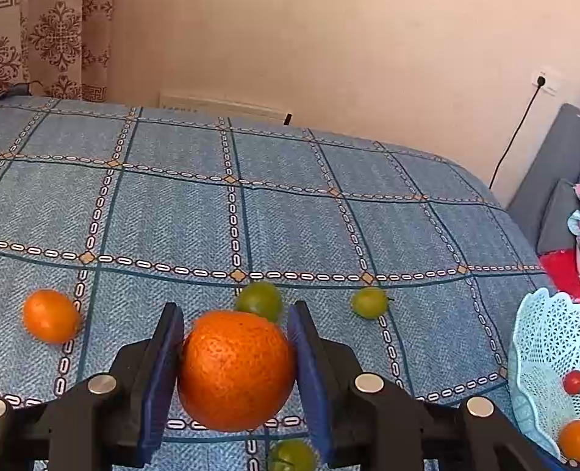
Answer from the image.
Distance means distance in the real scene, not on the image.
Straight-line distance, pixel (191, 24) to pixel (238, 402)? 110.3 cm
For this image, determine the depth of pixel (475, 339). 33.6 cm
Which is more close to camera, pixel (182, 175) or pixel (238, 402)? pixel (238, 402)
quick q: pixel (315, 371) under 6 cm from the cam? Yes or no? no
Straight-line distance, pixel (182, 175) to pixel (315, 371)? 34.2 cm
